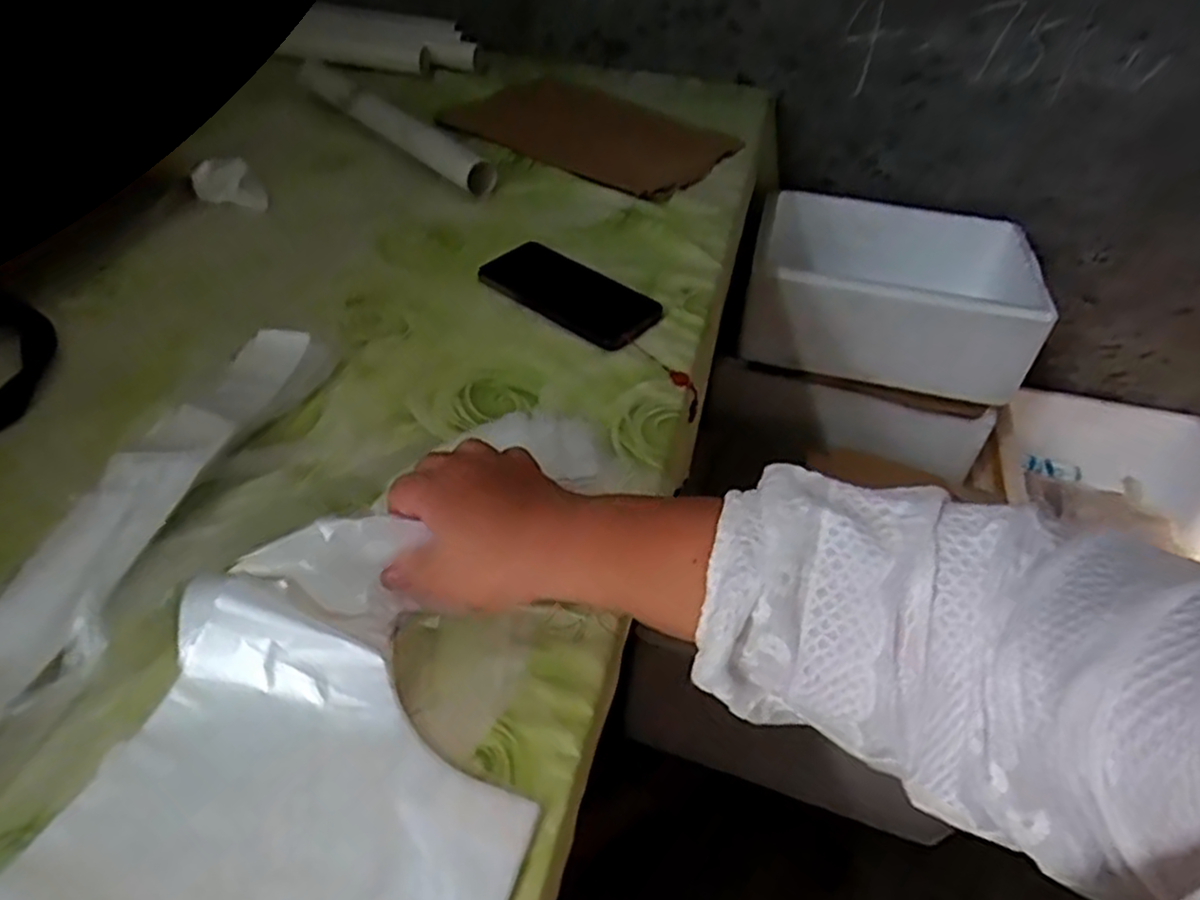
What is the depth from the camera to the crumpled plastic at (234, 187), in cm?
74.9
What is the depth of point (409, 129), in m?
0.83
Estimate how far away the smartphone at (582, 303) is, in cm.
66.3
